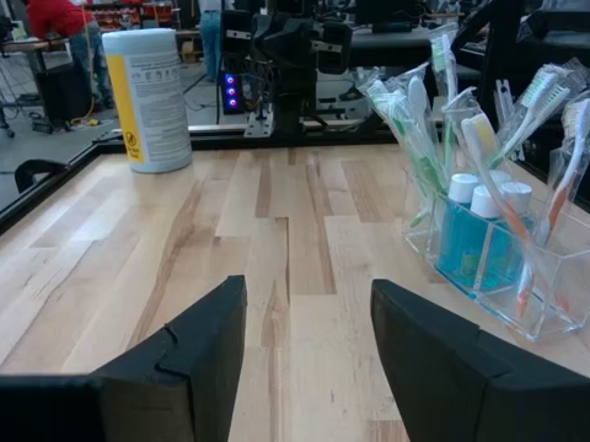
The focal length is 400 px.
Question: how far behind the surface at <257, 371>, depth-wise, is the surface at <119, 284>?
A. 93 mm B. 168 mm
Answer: A

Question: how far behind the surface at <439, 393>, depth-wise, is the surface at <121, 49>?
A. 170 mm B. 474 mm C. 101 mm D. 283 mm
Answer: B

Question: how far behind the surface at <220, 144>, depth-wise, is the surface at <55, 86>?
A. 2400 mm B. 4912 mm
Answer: A

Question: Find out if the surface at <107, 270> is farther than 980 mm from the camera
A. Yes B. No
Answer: B

